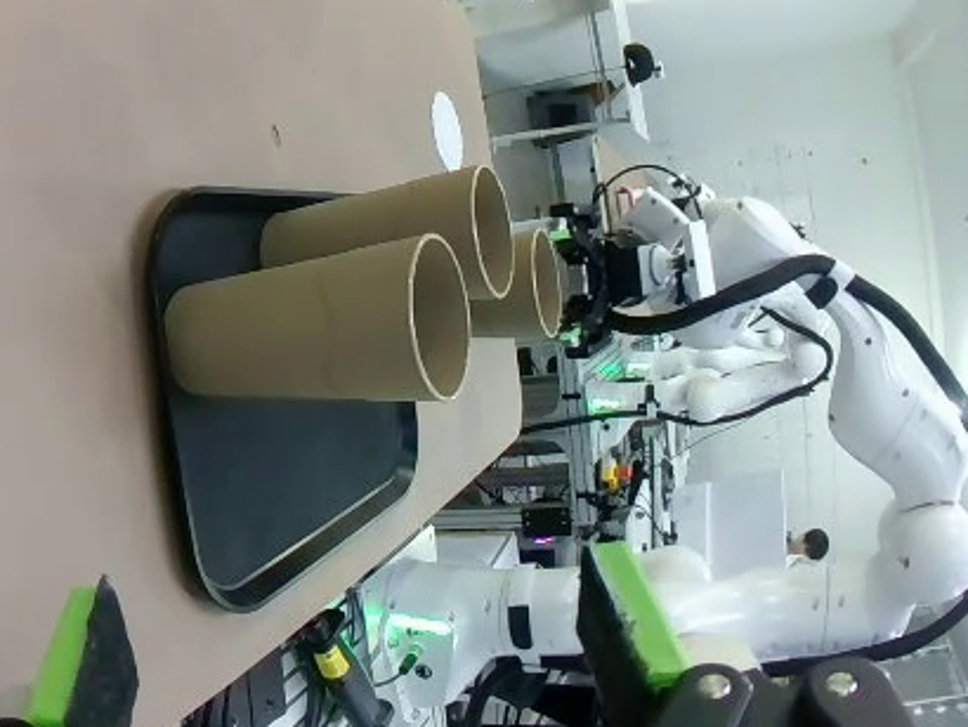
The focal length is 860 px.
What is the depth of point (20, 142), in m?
0.396
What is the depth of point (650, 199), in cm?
83.7
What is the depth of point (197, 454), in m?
0.491
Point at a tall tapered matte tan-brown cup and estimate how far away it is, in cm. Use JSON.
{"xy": [367, 324], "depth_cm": 40.9}
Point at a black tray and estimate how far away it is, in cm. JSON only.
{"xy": [277, 477], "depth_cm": 57.0}
